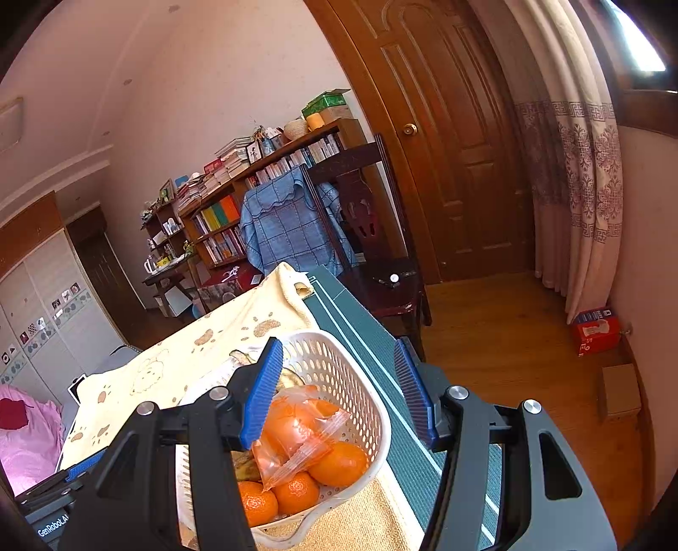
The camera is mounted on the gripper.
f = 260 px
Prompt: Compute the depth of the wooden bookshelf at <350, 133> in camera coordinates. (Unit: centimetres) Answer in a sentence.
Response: It's roughly 115.9cm from the lens.

